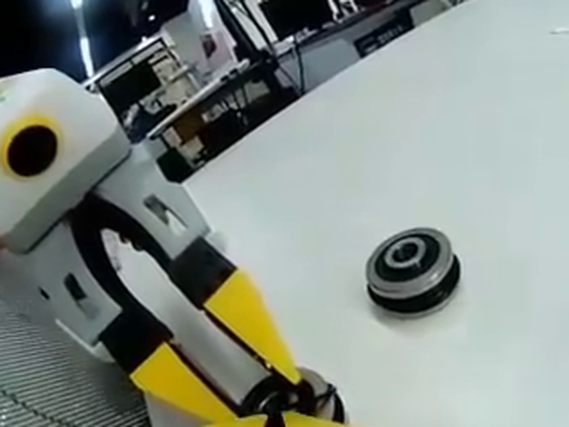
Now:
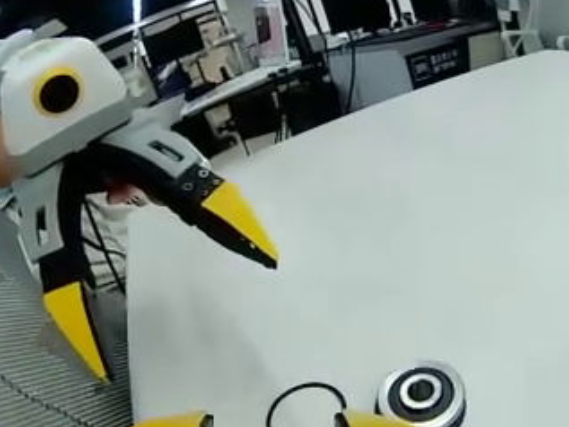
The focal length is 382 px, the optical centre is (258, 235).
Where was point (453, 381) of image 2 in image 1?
[439, 241]
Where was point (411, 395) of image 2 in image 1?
[397, 258]
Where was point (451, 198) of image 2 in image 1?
[406, 122]
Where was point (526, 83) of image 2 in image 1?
[467, 23]
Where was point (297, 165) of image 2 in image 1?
[265, 153]
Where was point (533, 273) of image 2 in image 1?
[495, 148]
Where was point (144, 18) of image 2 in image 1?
[98, 71]
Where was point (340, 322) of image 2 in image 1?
[322, 241]
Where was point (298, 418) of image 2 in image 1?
[298, 328]
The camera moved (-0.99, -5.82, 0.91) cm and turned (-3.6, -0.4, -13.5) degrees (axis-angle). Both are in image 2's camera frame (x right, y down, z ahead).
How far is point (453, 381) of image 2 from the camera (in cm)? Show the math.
In image 1: (439, 241)
Lens distortion: too large to triangulate
Depth by eye: about 15.1 cm
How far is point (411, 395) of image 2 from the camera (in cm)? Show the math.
In image 1: (397, 258)
Lens distortion: too large to triangulate
Depth by eye: about 15.3 cm
